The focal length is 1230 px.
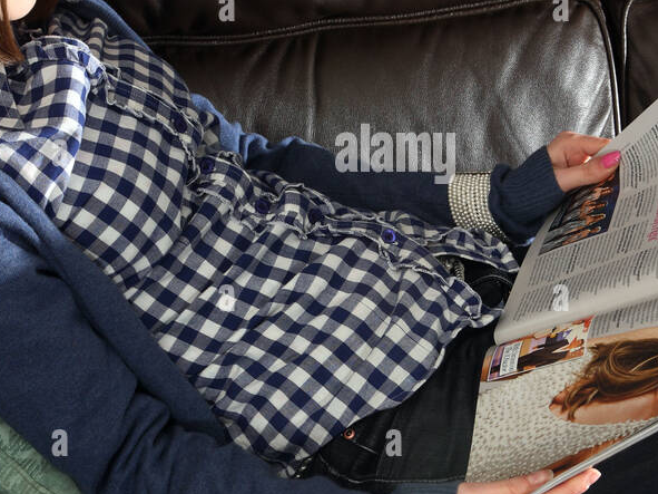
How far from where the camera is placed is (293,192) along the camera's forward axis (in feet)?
4.00

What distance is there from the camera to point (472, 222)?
126 cm

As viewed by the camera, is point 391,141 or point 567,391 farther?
point 391,141

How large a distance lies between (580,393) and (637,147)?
0.32 meters

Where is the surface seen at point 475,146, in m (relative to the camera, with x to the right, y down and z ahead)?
(0.17, -0.12, 1.42)

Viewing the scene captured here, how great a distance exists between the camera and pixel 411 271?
3.76 ft

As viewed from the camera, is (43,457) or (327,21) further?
(327,21)

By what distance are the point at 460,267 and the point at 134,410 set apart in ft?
1.28

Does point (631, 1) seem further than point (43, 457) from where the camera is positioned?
Yes

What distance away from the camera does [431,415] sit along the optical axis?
108 centimetres

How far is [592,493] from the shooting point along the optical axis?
1.06 metres

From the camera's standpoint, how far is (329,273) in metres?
1.12

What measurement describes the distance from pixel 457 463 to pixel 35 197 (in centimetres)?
42

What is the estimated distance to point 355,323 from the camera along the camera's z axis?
1089 millimetres

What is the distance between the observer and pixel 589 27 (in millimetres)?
1462

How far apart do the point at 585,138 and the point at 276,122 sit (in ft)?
1.26

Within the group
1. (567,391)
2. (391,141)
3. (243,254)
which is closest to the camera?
(567,391)

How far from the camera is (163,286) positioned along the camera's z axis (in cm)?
110

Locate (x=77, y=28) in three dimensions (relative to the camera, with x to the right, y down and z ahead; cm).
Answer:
(-25, -22, 123)

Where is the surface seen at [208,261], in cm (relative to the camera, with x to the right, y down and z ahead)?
(-11, 1, 112)

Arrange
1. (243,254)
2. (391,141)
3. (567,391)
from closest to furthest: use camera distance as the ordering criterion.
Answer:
(567,391) → (243,254) → (391,141)

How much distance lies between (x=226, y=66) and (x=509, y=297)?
1.57 feet

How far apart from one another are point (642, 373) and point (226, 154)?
53 centimetres
